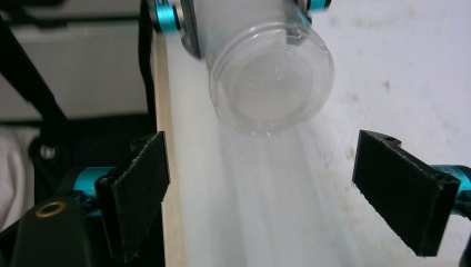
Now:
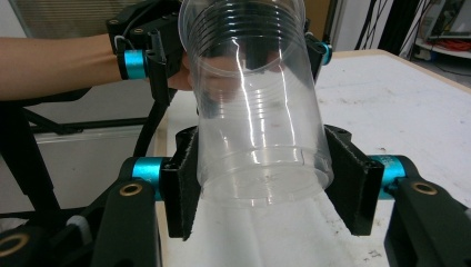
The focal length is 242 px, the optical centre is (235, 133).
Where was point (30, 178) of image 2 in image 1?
[29, 90]
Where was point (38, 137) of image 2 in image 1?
[19, 34]
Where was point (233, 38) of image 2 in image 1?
out of view
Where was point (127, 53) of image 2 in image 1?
moved
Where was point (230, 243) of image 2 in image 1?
[232, 171]
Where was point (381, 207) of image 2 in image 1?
hidden
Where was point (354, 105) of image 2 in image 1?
[369, 28]
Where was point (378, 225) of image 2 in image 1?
hidden
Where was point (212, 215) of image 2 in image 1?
[216, 145]
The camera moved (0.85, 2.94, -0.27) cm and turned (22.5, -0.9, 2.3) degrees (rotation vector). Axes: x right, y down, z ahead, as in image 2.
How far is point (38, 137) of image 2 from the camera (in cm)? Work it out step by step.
Match in image 1: (19, 34)
Lens distortion: small
Without the rotation = (19, 34) rotated by (-22.5, 0.9, -2.3) degrees = (38, 142)
Disparity in y = 142 − 137 = 5 px, too small to triangulate
Depth ≈ 145.6 cm
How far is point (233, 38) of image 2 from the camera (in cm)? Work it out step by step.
Match in image 1: out of view, so can't triangulate
Depth ≈ 8.8 cm
